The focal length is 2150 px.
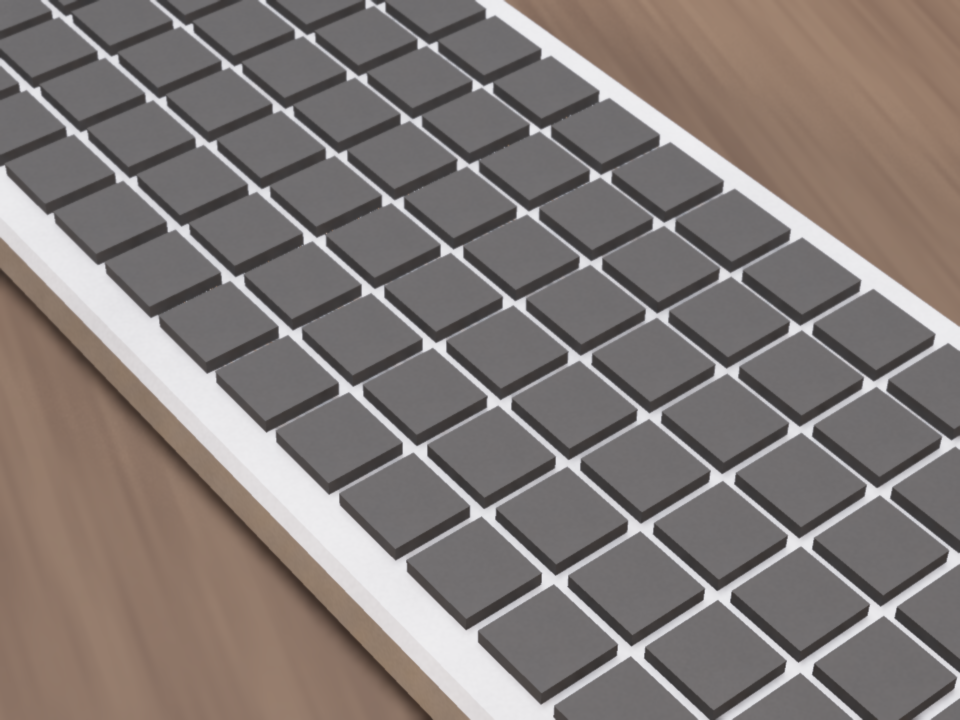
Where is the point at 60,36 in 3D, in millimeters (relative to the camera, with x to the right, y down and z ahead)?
(-90, -70, 463)

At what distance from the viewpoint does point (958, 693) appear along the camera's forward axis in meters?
0.341

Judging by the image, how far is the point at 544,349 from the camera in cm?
39.3

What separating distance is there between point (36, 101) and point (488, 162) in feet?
0.313

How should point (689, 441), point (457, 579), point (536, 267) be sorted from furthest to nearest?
point (536, 267) → point (689, 441) → point (457, 579)

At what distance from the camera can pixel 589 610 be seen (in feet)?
1.157

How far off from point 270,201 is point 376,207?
0.070 ft

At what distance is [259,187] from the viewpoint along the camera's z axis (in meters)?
0.431

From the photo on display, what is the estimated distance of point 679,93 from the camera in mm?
480

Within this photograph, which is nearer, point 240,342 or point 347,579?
point 347,579

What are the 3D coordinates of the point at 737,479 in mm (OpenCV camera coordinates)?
(45, 21, 372)

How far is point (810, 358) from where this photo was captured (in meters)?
0.393

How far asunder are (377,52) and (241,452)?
0.118 metres

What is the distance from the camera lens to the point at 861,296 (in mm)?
405

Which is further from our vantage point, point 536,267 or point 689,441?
point 536,267

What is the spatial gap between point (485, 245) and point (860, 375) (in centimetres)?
7.6

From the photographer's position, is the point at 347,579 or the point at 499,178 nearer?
the point at 347,579

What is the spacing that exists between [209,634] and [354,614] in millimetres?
26

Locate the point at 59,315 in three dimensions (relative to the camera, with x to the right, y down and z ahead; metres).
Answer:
(-0.081, -0.009, 0.414)

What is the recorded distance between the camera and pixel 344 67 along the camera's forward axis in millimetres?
461

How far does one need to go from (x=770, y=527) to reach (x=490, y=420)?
53 millimetres

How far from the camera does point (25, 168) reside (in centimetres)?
42.9

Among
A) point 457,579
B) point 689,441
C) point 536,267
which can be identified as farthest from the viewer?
point 536,267
